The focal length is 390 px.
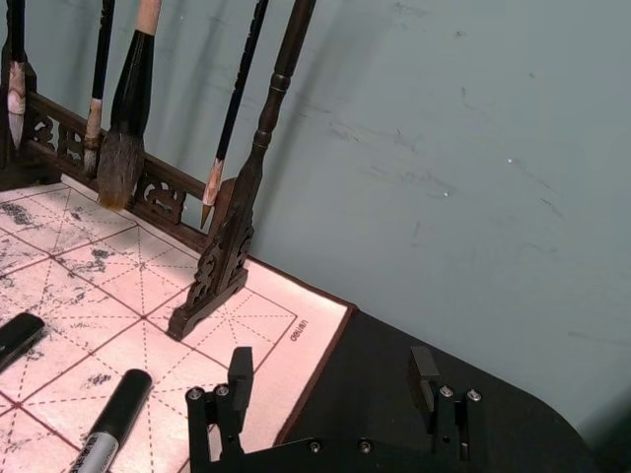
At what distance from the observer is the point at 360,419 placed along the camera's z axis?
29.3 centimetres

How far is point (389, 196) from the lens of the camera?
383 millimetres

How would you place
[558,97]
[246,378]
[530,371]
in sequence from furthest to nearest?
[530,371], [558,97], [246,378]

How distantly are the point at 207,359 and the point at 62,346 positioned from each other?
0.098 m

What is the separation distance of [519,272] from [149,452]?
0.339m

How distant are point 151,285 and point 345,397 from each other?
0.192 m

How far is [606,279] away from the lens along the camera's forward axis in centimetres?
35.0

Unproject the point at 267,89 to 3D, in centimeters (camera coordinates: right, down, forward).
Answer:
(-4.5, -14.7, 38.5)

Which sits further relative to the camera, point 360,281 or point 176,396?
point 360,281

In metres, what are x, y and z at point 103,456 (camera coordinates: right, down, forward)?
(-0.110, 0.116, 0.202)

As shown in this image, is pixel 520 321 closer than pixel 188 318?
No

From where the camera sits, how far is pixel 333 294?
0.428m

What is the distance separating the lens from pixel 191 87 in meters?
0.407

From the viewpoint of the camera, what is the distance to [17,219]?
354mm

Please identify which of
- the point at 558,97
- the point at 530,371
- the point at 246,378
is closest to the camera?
the point at 246,378

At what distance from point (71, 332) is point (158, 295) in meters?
0.074

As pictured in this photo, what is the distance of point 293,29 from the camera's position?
0.793ft

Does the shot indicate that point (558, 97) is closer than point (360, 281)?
Yes

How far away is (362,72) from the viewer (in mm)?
356

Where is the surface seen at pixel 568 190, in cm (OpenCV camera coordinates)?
(22.3, -4.0, 33.7)

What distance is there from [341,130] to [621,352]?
0.341 meters

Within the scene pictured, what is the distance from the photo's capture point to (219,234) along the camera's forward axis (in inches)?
11.58

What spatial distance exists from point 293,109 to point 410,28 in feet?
0.422
